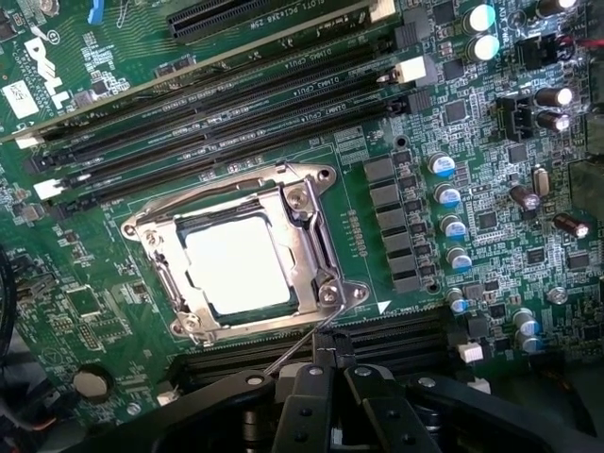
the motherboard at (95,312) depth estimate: 19 cm
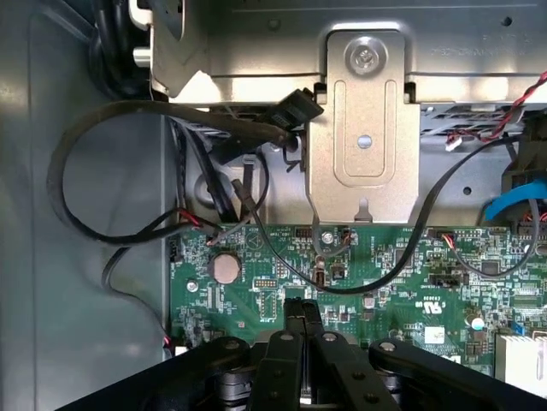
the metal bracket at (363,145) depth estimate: 15 cm
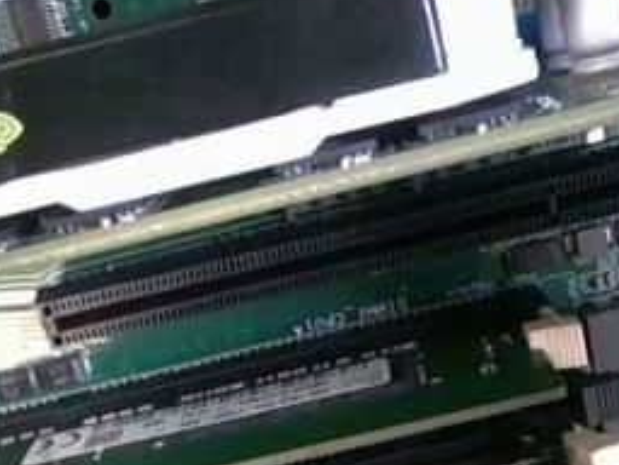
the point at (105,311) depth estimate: 14 cm
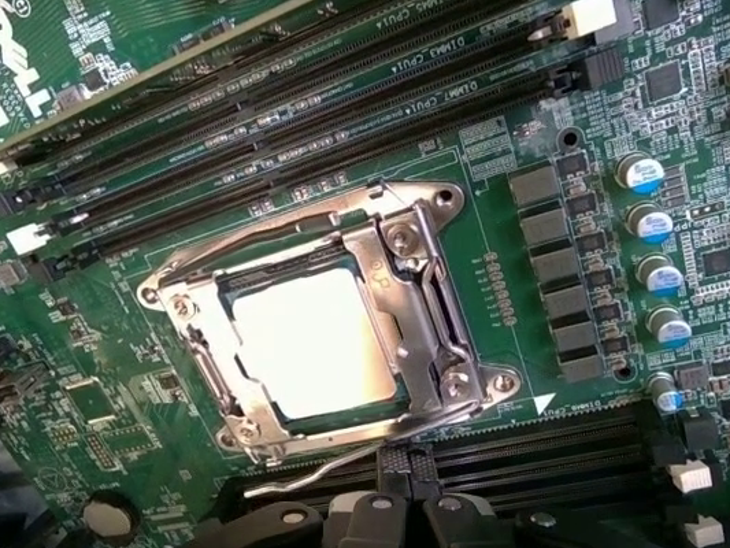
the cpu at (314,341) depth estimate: 15 cm
